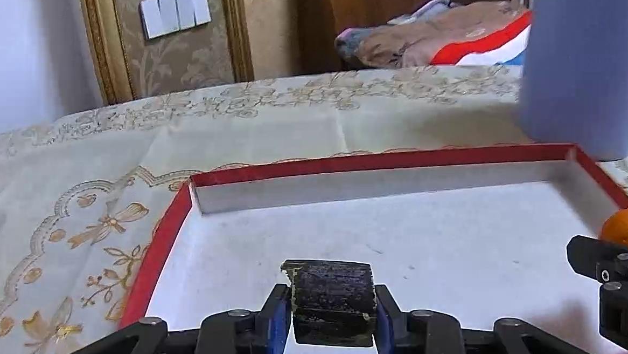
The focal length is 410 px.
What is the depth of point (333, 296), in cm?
13.6
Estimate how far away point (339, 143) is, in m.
0.397
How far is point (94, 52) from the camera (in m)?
0.710
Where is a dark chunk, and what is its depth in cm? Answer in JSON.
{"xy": [332, 294], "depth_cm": 13.7}
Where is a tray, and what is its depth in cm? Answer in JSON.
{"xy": [467, 233], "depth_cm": 26.9}
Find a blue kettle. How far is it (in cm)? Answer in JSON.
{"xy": [590, 68], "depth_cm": 31.9}
